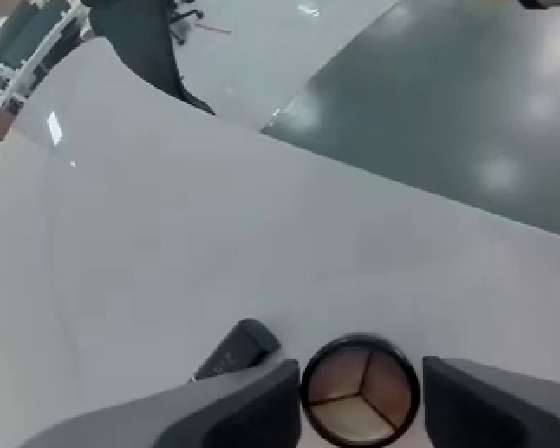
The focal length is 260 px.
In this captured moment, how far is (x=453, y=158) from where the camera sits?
0.806 meters

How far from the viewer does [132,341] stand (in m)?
0.150

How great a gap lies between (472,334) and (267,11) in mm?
2526

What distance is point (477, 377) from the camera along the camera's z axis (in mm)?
54

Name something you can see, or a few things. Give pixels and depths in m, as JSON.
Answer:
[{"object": "round compact", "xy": [359, 396], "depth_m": 0.087}]

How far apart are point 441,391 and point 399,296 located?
4.6 cm

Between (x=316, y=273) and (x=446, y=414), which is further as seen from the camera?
(x=316, y=273)

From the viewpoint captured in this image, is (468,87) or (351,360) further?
(468,87)

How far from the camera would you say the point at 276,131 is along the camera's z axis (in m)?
1.156

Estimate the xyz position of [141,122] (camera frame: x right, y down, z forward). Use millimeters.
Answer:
(-115, -81, 209)

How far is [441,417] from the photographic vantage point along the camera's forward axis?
0.064 m

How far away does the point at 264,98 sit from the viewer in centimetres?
150.0

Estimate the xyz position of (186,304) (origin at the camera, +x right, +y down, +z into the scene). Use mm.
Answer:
(-52, 43, 143)

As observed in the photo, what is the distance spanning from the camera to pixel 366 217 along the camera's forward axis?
4.76 inches

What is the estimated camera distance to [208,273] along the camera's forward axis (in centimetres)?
14.3

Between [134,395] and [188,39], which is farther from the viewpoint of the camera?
[188,39]

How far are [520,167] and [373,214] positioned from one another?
101.9 centimetres

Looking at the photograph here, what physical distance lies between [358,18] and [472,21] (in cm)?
77.0
